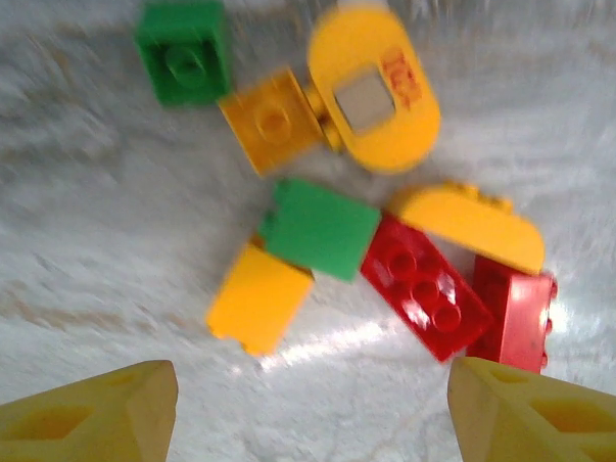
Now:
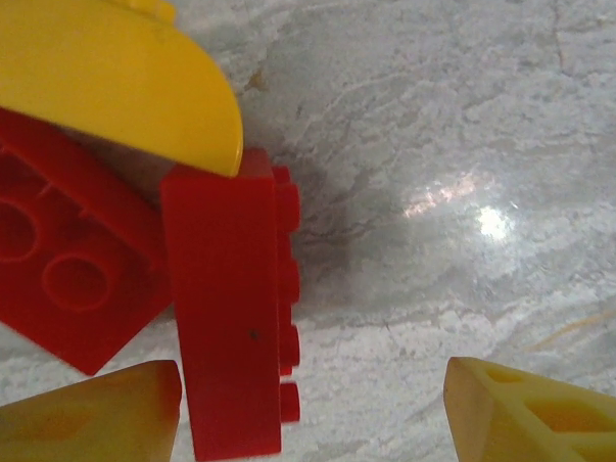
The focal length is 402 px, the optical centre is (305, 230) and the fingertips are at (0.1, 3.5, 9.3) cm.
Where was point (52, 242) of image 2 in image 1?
[441, 298]
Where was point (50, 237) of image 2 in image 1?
[441, 296]
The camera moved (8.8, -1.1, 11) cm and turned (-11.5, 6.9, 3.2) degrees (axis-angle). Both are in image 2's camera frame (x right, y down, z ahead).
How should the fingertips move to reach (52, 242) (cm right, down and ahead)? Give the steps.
Match in image 1: (441, 298)
Lens distortion: small
With the camera's turn undone = (441, 298) rotated by (11.5, -6.9, -3.2) degrees = (389, 210)
Shift in x = 389 - 52 = 337 px
Pixels from centre = 389 - 305 = 84 px
Depth = (focal length · move right - pixels from centre · move ahead) / shift = (402 · 8.8 - 84 · 11) / 337 = (3537.6 - 924) / 337 = 2613.6 / 337 = 7.8 cm
Right of the camera = (x - centre x) · depth / focal length = (52 - 305) · 7.8 / 402 = -4.9 cm
Down from the camera = (y - centre y) · depth / focal length = (242 - 230) · 7.8 / 402 = 0.2 cm
From the fingertips = (right, down, depth) - fingertips = (-4.9, 0.2, 7.8) - (0.1, 3.5, 9.3) = (-5.0, -3.3, -1.5) cm
If I closed now, would that point be between the fingertips? no
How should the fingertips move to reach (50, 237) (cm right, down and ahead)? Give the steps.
Match in image 1: (441, 296)
Lens distortion: small
With the camera's turn undone = (441, 296) rotated by (11.5, -6.9, -3.2) degrees = (389, 208)
Shift in x = 389 - 50 = 339 px
Pixels from centre = 389 - 305 = 84 px
Depth = (focal length · move right - pixels from centre · move ahead) / shift = (402 · 8.8 - 84 · 11) / 339 = (3537.6 - 924) / 339 = 2613.6 / 339 = 7.7 cm
Right of the camera = (x - centre x) · depth / focal length = (50 - 305) · 7.7 / 402 = -4.9 cm
Down from the camera = (y - centre y) · depth / focal length = (237 - 230) · 7.7 / 402 = 0.1 cm
From the fingertips = (right, down, depth) - fingertips = (-4.9, 0.1, 7.7) - (0.1, 3.5, 9.3) = (-5.0, -3.4, -1.6) cm
If I closed now, would that point be between the fingertips? no
